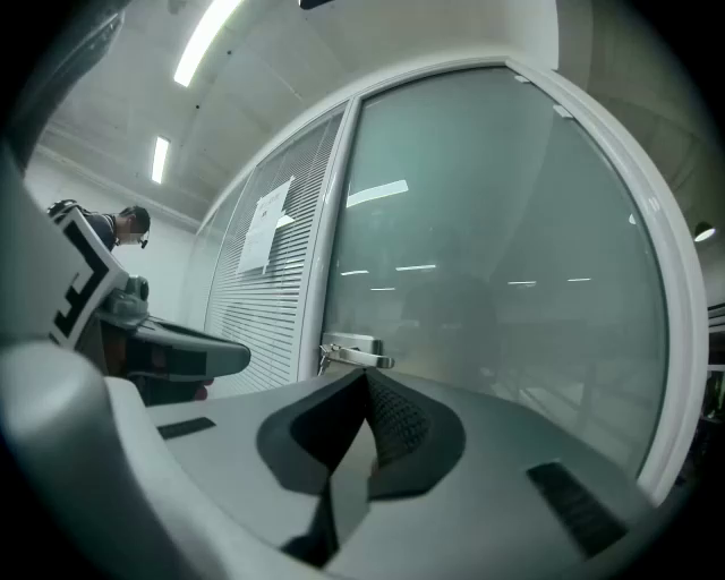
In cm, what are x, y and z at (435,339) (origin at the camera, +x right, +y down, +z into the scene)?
(14.6, 10.8, 32.2)

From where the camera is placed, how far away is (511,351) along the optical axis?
247 millimetres

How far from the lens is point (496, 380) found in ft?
0.812

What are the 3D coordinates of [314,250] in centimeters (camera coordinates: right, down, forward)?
(-15.0, -10.7, 50.7)

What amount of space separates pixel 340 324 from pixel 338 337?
34 millimetres

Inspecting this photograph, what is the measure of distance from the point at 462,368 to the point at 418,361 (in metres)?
0.089

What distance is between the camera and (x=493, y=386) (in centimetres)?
24.7

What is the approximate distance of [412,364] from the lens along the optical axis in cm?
33.1

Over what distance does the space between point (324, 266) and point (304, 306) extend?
0.130m

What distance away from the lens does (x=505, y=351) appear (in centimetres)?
25.2

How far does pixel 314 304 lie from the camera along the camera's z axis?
46.6cm

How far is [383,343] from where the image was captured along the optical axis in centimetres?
37.3

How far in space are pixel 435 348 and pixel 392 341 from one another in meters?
0.093

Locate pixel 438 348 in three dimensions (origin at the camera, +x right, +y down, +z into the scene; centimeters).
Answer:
(15.1, 12.5, 31.4)

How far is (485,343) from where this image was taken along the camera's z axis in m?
0.274

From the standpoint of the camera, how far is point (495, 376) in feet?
0.821
